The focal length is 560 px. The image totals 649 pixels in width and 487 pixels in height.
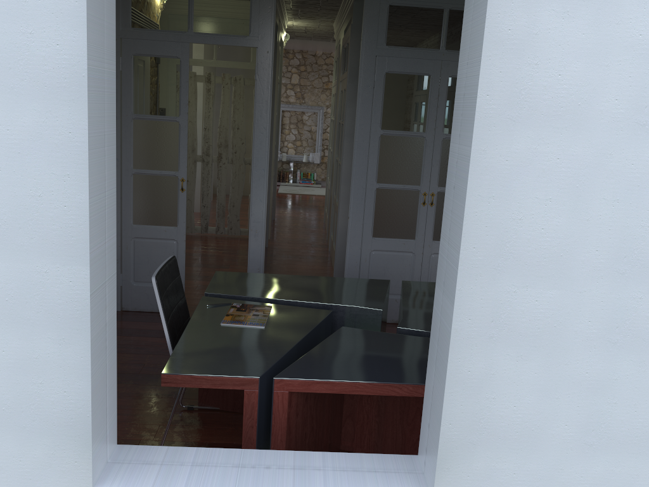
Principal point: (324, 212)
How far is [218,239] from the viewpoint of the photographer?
287 inches

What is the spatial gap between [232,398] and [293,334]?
0.77 m

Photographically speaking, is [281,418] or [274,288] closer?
[281,418]

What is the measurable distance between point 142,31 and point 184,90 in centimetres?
53

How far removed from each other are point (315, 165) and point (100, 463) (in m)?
11.5

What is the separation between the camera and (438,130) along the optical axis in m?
4.48

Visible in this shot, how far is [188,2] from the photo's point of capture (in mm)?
4246

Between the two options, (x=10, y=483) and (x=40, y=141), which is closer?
(x=40, y=141)

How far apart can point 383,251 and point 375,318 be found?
59.8 inches

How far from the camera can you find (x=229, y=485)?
1.59 metres

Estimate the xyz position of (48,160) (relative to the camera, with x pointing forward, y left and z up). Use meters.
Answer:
(1.58, 0.78, 0.15)

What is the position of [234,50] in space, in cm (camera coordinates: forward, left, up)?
(1044, 168, 301)

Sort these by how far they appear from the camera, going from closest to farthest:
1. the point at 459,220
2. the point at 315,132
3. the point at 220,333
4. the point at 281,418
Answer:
the point at 459,220 < the point at 281,418 < the point at 220,333 < the point at 315,132

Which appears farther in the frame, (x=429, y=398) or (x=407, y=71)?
(x=407, y=71)

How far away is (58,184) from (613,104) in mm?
1601

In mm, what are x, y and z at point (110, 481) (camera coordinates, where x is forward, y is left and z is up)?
(1576, 601, -757)

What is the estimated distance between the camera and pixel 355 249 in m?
4.62

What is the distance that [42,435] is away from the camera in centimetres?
173

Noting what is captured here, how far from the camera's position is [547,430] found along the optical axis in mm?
1791

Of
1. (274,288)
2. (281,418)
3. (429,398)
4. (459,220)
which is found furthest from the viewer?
(274,288)

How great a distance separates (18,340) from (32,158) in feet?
1.79

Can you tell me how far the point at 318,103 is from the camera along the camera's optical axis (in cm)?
1267

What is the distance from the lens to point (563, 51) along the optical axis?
1576 millimetres
